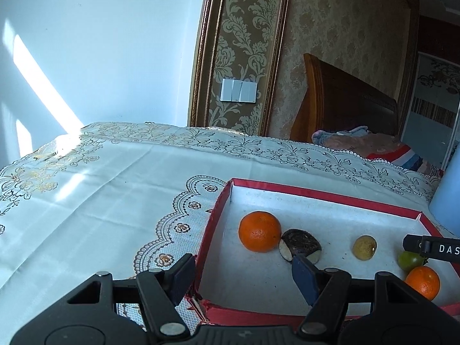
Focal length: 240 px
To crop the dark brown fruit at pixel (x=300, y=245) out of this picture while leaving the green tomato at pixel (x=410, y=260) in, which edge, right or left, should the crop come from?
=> Left.
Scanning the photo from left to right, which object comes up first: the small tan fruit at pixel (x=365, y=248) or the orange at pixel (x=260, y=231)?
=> The orange.
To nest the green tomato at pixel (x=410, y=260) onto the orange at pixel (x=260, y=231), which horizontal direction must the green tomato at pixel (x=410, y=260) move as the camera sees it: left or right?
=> Left.
